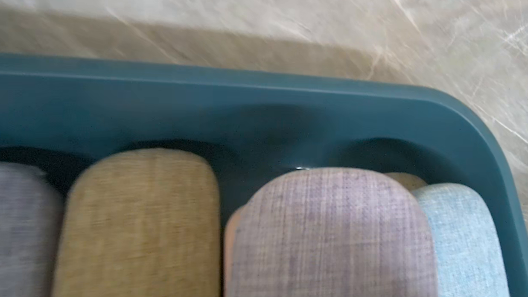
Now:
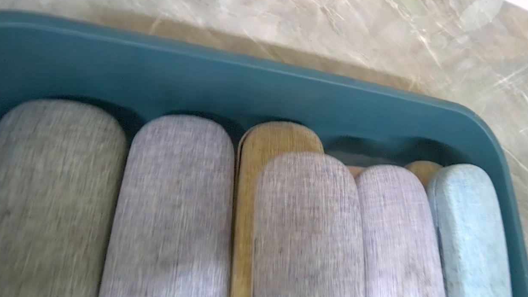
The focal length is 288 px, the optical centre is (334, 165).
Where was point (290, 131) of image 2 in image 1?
[151, 165]
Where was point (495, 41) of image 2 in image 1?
out of view
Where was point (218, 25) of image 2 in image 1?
[62, 6]
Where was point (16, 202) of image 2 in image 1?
out of view
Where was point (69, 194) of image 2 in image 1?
out of view
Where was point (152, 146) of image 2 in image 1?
out of view
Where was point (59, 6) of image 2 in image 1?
out of view
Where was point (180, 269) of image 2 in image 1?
out of view
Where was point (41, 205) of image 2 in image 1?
out of view
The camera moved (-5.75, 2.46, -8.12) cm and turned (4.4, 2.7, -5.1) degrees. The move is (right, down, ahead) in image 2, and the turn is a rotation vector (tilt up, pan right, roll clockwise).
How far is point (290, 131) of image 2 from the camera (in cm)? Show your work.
Same point in image 1: (151, 165)
Lens distortion: small
Without the rotation = (151, 165) rotated by (-4.4, -2.7, 5.1) degrees = (131, 170)
Shift in x = 131 − 290 = -159 px
Pixels from centre = 131 − 334 = -203 px
Depth = (focal length × move right − pixels from centre × move ahead) / shift = (288 × (-5.75) − (-203) × (-8.12)) / (-159) = (-1656 − 1648.36) / (-159) = -3304.36 / (-159) = 20.8 cm
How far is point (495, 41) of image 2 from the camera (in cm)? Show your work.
Same point in image 1: out of view, so can't triangulate
Depth ≈ 41.3 cm
